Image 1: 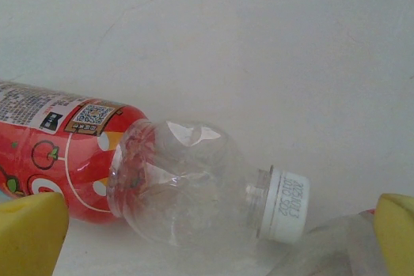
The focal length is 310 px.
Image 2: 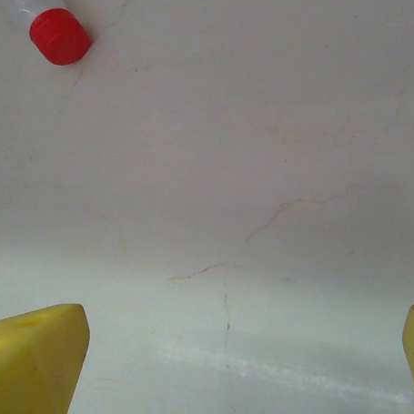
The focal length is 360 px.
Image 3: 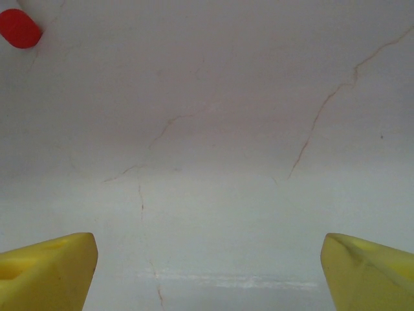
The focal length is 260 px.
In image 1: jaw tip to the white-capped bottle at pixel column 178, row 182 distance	1.6 inches.
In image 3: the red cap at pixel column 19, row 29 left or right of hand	Left.
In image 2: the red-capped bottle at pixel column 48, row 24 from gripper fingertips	8.3 inches.
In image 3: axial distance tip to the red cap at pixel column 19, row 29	7.3 inches.
